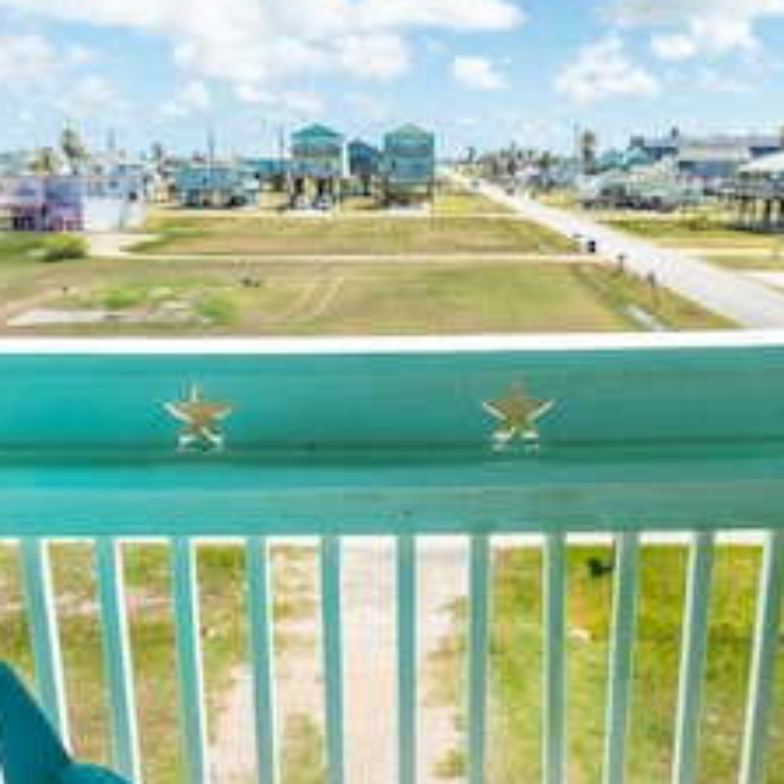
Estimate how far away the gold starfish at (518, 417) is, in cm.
155.0
